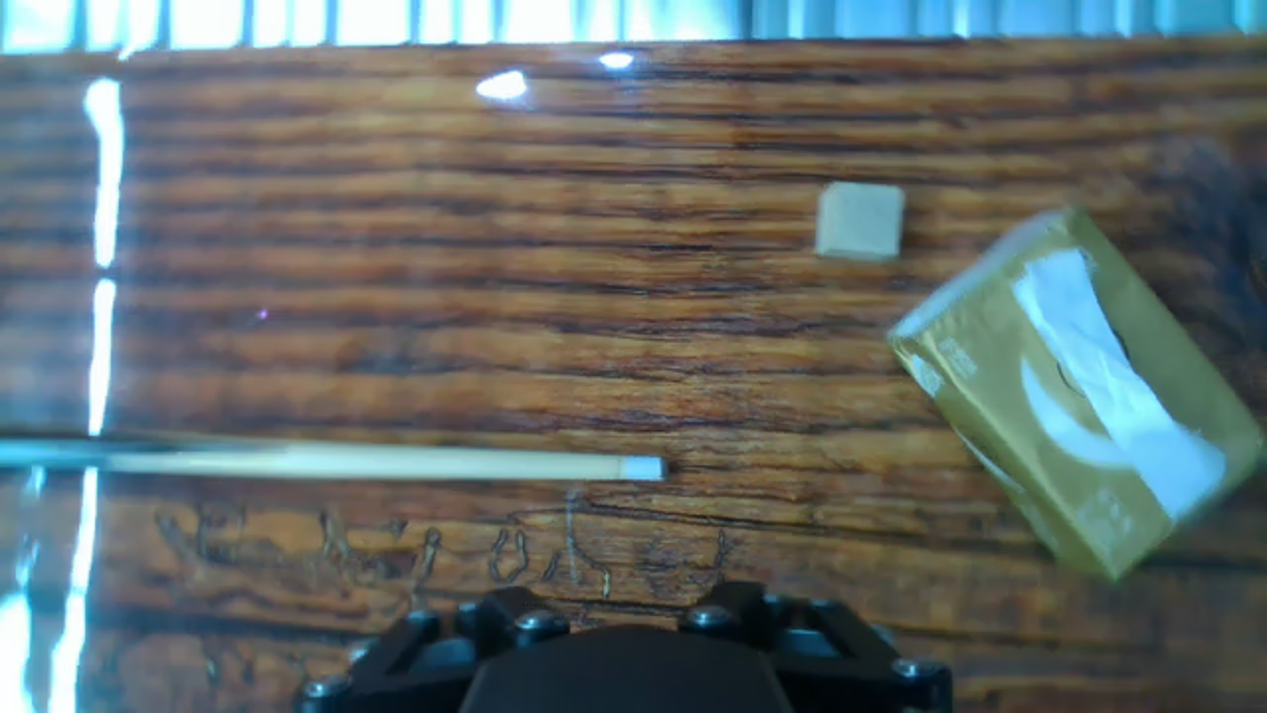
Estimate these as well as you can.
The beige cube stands 3.3 cm high.
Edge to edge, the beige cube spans 3.9 cm.
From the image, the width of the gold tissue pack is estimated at 13.3 cm.
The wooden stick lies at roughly 42.3 cm from the camera.
